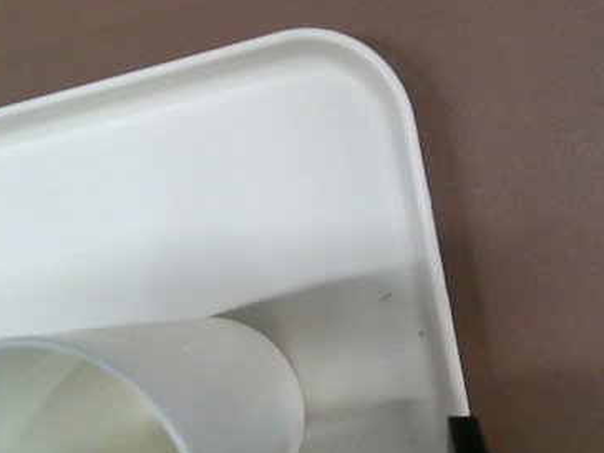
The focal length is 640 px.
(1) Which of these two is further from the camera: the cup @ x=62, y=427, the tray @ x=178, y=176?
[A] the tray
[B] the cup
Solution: A
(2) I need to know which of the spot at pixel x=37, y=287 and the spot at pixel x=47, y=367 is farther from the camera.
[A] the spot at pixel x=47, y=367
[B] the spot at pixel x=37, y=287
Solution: B
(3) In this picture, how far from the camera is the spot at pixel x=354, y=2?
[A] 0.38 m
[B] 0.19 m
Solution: B
